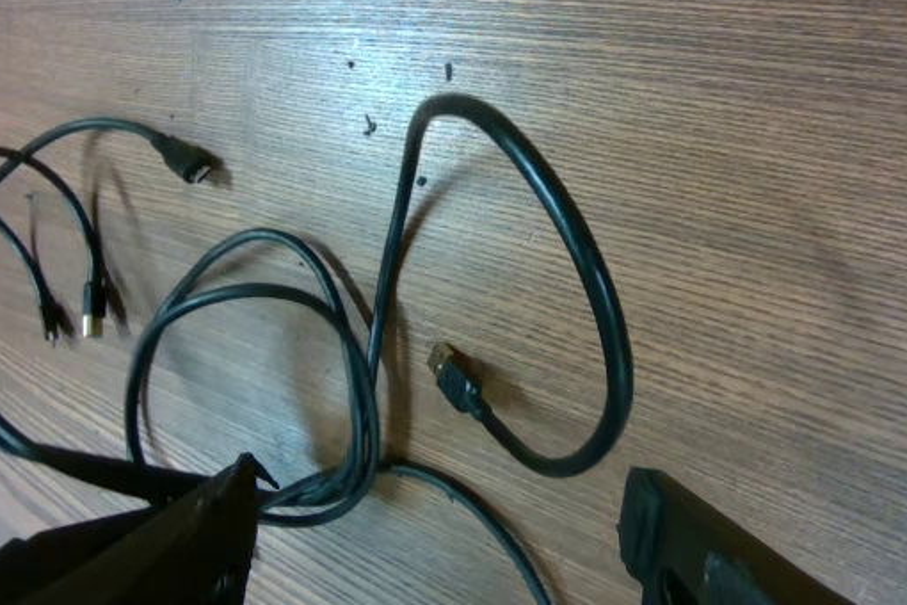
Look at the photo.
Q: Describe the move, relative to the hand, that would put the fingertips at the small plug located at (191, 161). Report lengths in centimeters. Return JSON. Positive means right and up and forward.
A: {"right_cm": -12.6, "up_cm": 0.9, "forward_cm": 20.7}
